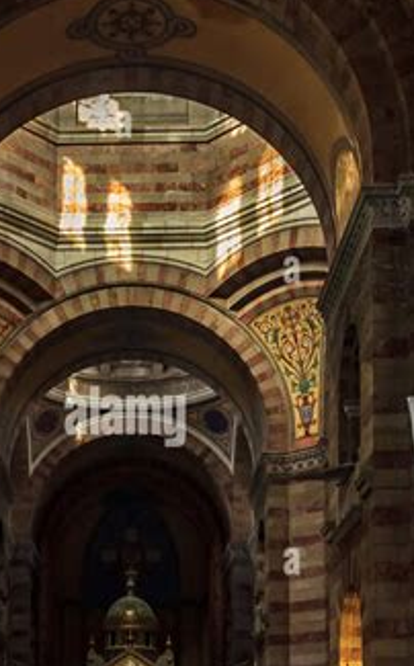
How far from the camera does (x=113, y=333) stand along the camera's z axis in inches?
1750

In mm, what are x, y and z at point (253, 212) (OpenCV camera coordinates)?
(1057, -2780, 41458)

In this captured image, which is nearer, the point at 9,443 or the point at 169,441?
the point at 9,443

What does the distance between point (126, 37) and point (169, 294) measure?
41.0ft

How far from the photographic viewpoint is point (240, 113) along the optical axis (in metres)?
32.3

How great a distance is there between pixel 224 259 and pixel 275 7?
15.1m

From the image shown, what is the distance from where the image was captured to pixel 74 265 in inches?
1674

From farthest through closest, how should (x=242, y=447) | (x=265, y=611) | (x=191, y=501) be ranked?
(x=191, y=501), (x=242, y=447), (x=265, y=611)

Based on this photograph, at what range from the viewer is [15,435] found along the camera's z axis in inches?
1924

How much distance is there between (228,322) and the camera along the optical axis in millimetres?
42241

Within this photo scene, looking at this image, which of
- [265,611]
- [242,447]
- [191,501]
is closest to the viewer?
[265,611]

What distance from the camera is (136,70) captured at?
3178 cm

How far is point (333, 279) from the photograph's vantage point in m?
29.6

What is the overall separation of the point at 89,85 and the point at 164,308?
451 inches

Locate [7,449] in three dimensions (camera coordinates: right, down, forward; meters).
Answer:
(-4.99, 2.91, 44.16)

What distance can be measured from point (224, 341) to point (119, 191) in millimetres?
4481

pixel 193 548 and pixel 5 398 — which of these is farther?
pixel 193 548

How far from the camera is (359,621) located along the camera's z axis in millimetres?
28388

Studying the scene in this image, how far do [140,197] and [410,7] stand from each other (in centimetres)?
1903

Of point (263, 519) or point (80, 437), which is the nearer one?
point (263, 519)

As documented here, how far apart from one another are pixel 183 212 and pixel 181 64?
38.6 ft

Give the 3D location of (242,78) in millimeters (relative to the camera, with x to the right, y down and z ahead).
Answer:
(617, -4426, 31540)

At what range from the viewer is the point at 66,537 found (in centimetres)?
6804
